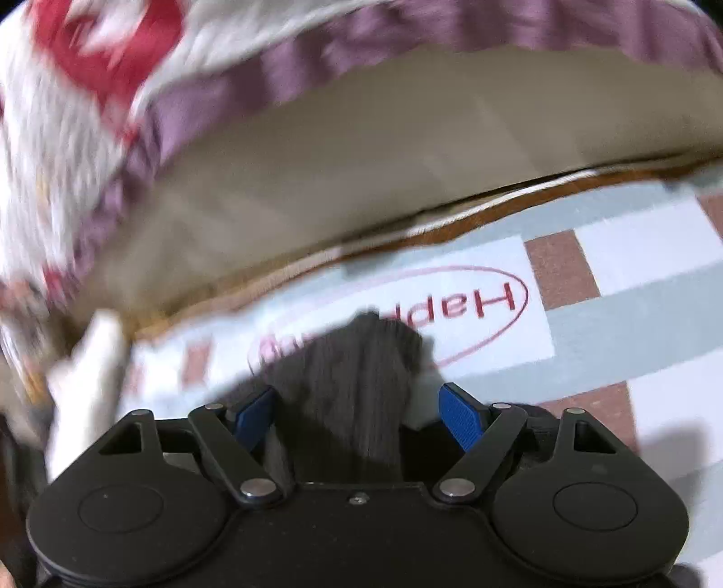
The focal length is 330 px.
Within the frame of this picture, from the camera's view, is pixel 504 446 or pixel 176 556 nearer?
pixel 176 556

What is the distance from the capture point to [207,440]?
0.241 feet

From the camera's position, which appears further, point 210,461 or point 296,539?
point 210,461

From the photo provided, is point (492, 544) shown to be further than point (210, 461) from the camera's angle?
No

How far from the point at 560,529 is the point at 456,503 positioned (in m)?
0.020

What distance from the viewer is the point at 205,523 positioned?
4.4 cm

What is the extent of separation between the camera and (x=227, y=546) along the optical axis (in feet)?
0.135

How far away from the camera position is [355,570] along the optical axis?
0.126ft

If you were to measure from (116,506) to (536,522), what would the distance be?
7.2 cm

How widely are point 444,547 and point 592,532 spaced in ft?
0.085

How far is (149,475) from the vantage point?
53 millimetres

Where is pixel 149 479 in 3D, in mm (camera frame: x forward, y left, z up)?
(52, 39, -30)

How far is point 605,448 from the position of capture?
6.3cm

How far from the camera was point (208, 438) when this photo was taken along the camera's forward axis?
0.075m

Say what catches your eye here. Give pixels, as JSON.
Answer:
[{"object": "sweater", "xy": [356, 388]}, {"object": "quilted cover", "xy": [91, 91]}, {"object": "blanket", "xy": [633, 316]}]

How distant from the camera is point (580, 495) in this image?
4.6cm

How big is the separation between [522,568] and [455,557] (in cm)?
1.1

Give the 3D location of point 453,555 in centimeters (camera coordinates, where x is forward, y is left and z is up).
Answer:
(4.0, -1.5, -3.4)
